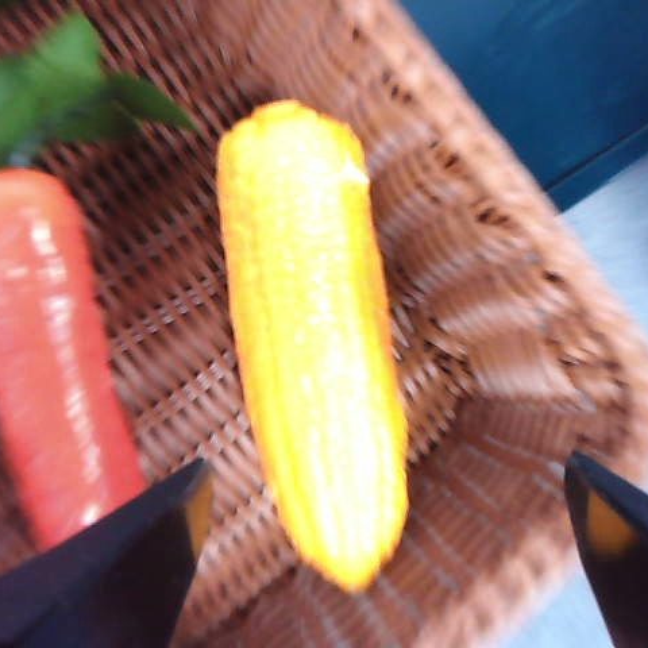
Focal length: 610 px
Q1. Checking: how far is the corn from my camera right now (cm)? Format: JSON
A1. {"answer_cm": 16.3}

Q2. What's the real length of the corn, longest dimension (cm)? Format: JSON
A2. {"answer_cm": 13.9}

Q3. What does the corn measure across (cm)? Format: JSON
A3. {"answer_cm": 4.3}

